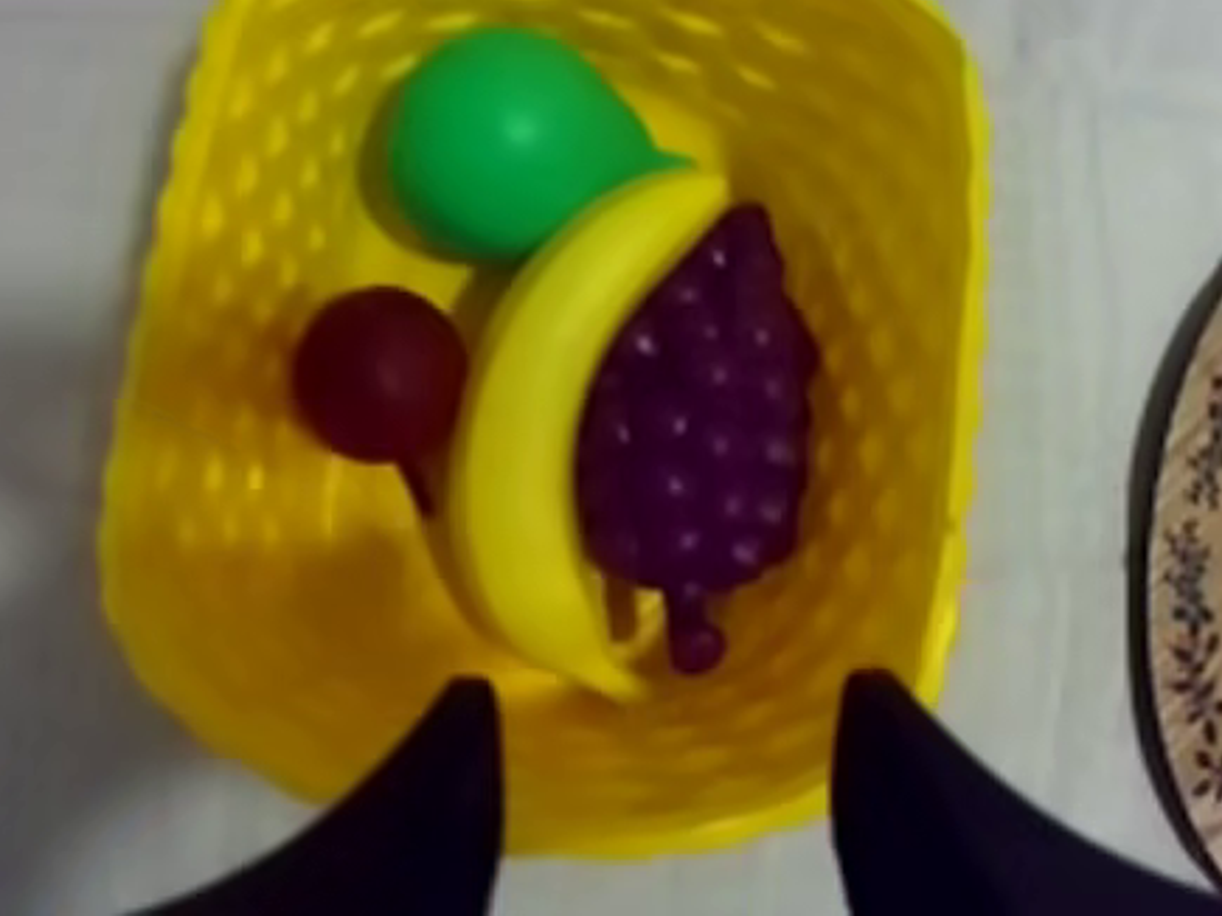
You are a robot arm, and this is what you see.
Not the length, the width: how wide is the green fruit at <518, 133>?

2.7 inches

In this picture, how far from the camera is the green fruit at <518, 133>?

11.5 inches

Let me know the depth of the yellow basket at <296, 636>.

10.4 inches

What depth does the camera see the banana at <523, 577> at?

11.2 inches

